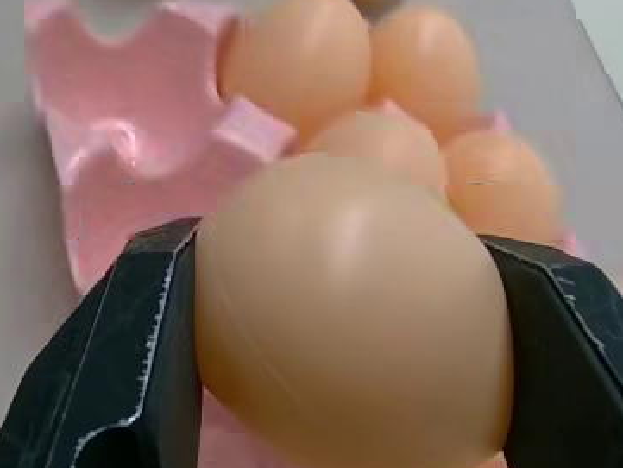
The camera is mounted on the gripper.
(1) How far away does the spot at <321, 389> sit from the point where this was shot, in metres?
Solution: Depth: 0.077 m.
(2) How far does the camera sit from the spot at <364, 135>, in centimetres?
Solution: Roughly 16.5 cm.
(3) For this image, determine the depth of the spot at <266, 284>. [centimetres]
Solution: I'd say 7.9 cm.
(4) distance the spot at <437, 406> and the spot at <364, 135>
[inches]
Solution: 3.9 in
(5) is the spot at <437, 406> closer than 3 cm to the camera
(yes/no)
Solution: No
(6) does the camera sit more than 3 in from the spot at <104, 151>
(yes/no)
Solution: Yes
